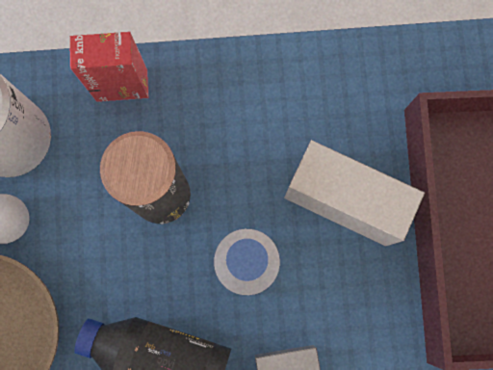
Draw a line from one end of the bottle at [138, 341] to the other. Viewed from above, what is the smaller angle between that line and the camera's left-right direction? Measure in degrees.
18
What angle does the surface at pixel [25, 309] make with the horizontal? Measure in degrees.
0
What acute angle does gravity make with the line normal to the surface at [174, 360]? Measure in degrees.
17
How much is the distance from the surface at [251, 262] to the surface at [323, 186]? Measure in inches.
4.0
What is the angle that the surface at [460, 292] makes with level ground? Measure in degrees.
0
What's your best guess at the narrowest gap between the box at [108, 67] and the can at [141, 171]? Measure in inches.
2.6
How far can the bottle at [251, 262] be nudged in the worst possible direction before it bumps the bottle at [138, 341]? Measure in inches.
1.8
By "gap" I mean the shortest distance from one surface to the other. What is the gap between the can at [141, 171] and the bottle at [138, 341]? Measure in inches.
3.2
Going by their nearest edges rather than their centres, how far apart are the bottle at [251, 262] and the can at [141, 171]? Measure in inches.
1.9
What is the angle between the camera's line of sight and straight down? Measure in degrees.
9
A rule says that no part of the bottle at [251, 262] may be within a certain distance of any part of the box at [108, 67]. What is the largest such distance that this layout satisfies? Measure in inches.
6.1
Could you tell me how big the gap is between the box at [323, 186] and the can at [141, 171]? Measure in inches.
3.3
